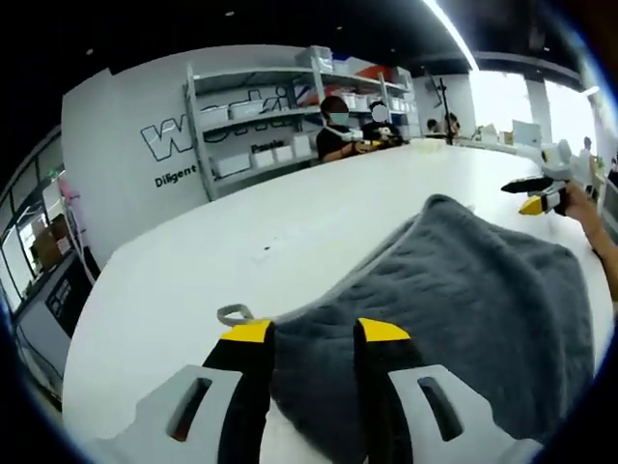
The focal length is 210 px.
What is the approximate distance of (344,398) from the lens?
0.101 metres

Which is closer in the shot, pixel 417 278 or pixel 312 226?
pixel 417 278

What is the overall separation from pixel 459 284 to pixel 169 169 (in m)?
2.560

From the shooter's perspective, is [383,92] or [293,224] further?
[383,92]

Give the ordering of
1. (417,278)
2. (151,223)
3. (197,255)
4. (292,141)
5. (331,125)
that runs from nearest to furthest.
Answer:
(417,278) < (197,255) < (331,125) < (151,223) < (292,141)

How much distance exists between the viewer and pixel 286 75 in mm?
2006

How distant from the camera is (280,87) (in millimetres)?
2389

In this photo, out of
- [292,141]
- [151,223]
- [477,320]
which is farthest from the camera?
[292,141]

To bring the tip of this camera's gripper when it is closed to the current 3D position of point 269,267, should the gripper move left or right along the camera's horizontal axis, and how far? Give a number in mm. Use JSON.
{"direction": "left", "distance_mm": 59}

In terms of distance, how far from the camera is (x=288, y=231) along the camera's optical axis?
1.265 feet

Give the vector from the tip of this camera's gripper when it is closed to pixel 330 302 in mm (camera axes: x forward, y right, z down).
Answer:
(58, 19, 14)

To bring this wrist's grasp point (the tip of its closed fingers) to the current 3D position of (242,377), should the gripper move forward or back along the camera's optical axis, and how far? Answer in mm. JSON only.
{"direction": "back", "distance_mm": 62}

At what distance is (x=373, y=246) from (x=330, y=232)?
0.089 meters

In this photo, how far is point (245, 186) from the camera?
96.86 inches

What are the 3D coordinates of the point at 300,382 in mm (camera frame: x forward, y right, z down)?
(117, -9, 106)

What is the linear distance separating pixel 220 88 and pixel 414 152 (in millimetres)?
2253

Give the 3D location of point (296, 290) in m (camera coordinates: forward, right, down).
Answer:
(0.232, -0.019, 0.067)

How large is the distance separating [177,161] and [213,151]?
47.1 centimetres

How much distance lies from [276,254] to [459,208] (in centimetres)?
29.7

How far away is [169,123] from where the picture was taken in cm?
166.9

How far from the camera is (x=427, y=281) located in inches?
6.99

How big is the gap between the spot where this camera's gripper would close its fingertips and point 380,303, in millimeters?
80

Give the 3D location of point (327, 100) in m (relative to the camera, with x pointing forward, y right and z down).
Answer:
(1.454, 0.123, -1.101)

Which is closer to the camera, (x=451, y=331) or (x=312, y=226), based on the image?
(x=451, y=331)

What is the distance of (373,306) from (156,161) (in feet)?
8.273

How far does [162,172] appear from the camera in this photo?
179.2 cm

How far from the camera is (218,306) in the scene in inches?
8.80
